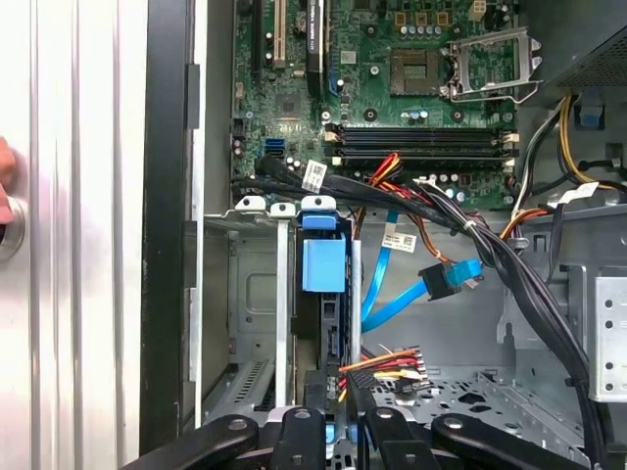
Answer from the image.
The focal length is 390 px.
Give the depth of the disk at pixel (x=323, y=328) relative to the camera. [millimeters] 198 mm
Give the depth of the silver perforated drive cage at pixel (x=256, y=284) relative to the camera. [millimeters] 348 mm
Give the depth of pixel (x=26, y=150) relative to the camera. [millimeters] 360 mm
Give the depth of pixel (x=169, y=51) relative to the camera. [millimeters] 181 mm
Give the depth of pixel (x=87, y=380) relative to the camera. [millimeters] 355 mm
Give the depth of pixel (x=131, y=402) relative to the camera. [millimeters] 355 mm
